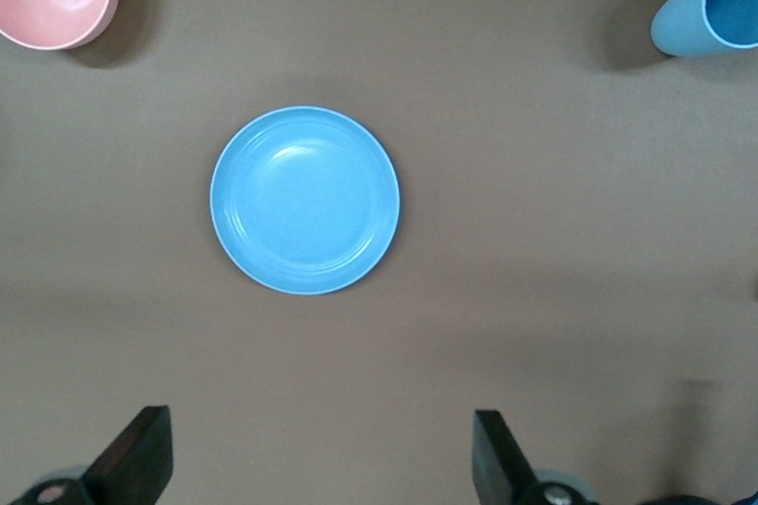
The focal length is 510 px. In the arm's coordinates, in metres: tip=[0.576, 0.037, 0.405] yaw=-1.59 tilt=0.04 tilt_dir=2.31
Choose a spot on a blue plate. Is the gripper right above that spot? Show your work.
Blue plate: at (305, 200)
Where the gripper would land: (356, 239)
Gap right in the image ≈ -0.055 m
Gap up in the image ≈ 0.042 m
Image right, in the arm's axes = (cos(yaw), sin(yaw)) = (cos(-1.59), sin(-1.59)) = (-0.019, -1.000)
Image up, in the arm's axes = (-sin(yaw), cos(yaw)) = (1.000, -0.019)
Move = gap right × image right + gap up × image up = -0.055 × (-0.019, -1.000) + 0.042 × (1.000, -0.019) = (0.043, 0.054) m
Goal = tip + move = (0.576, 0.037) + (0.043, 0.054) = (0.619, 0.091) m
Length of the move = √(0.043² + 0.054²) = 0.069 m
Lined up (within 0.02 m)? 0.069 ≥ 0.02, so no
